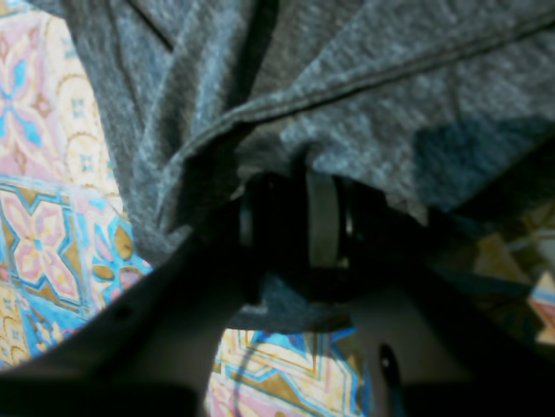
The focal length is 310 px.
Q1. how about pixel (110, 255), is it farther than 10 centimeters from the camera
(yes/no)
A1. yes

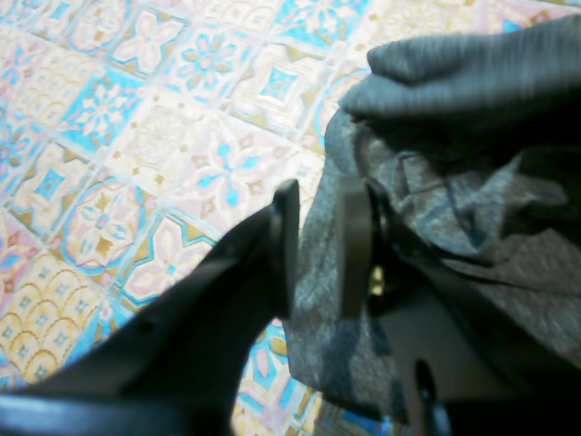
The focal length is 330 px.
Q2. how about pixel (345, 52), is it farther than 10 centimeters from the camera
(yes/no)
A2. yes

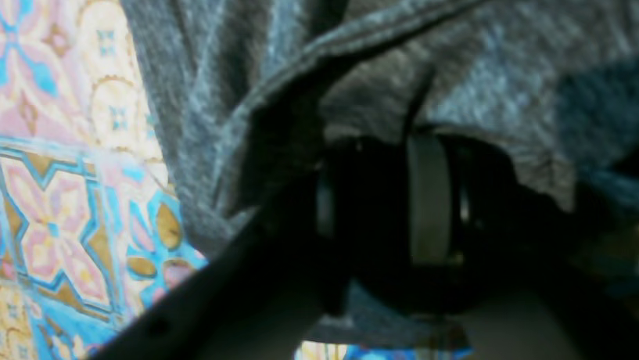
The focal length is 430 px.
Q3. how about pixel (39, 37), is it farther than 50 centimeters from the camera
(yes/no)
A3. no

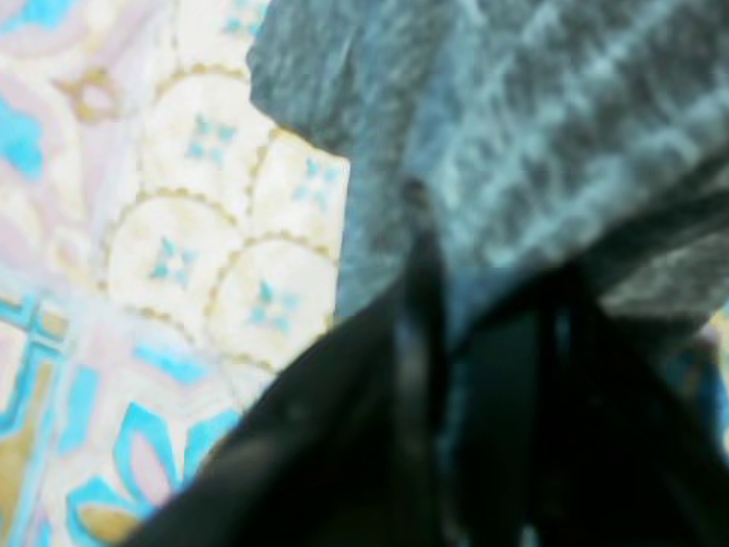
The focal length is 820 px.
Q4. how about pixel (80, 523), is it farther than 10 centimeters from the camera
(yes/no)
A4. yes

